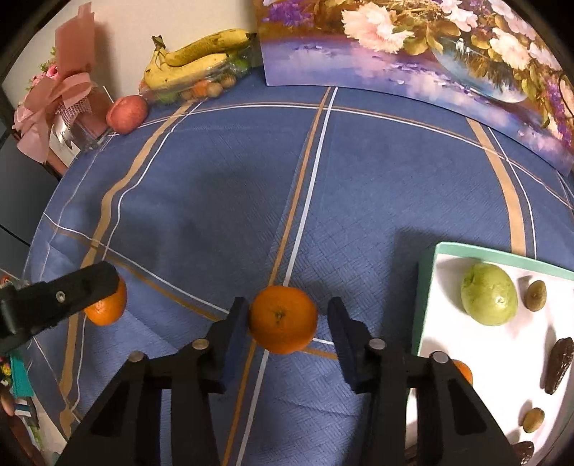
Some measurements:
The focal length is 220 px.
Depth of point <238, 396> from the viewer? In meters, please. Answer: 0.12 m
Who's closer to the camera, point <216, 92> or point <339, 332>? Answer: point <339, 332>
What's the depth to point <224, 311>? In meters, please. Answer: 0.14 m
